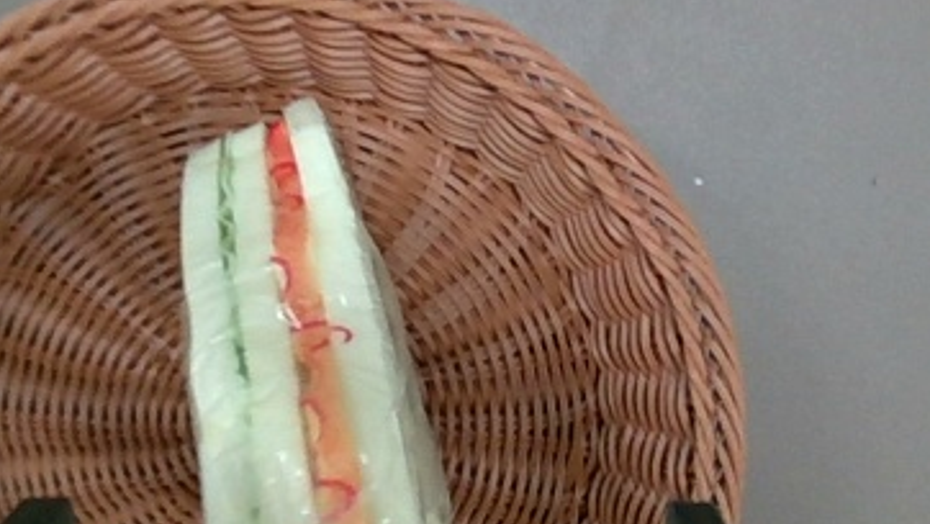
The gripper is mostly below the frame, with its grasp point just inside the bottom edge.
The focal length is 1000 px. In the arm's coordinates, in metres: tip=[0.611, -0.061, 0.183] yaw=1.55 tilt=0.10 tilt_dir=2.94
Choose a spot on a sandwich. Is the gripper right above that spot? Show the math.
Sandwich: pixel (294, 368)
Spot straight below the gripper: (394, 389)
Error right in the picture ≈ -0.025 m
Error up in the picture ≈ 0.005 m
Picture right, in the arm's axes = (cos(yaw), sin(yaw)) = (cos(1.55), sin(1.55)) = (0.021, 1.000)
Picture up, in the arm's axes = (-sin(yaw), cos(yaw)) = (-1.000, 0.021)
Move = error right × picture right + error up × picture up = -0.025 × (0.021, 1.000) + 0.005 × (-1.000, 0.021) = (-0.006, -0.025) m
New position = tip + move = (0.611, -0.061) + (-0.006, -0.025) = (0.605, -0.086) m
Distance to move = √((-0.006)² + (-0.025)²) = 0.026 m
Lined up (within 0.02 m)? 0.026 ≥ 0.02, so no
